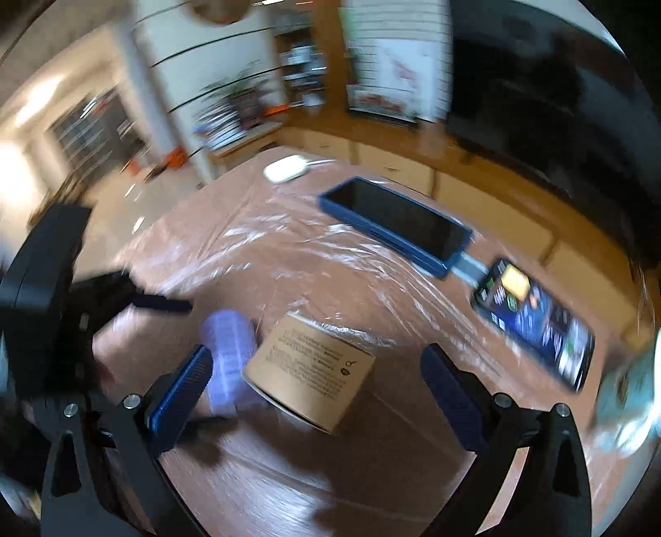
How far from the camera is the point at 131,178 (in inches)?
109.84

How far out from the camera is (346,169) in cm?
33.1

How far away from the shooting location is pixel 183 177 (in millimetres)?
2294

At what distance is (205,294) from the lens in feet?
0.783

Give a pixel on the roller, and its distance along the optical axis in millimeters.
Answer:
(227, 351), 162 millimeters

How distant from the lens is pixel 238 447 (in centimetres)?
14.9

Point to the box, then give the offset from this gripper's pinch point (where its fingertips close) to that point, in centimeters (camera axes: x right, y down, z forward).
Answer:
[307,371], offset (-0.6, 1.1, -0.6)

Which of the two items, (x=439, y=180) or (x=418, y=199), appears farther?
(x=439, y=180)

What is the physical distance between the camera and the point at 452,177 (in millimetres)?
845

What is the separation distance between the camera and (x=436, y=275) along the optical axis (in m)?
0.202

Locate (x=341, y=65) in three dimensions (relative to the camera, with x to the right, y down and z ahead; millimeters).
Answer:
(143, -1335, 1177)

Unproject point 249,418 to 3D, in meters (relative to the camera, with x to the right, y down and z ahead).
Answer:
(-0.051, 0.103, 0.162)

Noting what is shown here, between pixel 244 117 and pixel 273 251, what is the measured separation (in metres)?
1.527

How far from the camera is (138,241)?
0.325m

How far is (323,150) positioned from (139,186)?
8.641 ft

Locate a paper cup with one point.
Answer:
[628, 392]

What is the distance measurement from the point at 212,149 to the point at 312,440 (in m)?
1.612

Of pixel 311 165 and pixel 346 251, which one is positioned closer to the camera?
pixel 346 251

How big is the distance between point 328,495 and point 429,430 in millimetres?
81

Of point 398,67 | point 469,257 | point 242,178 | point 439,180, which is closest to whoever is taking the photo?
point 469,257
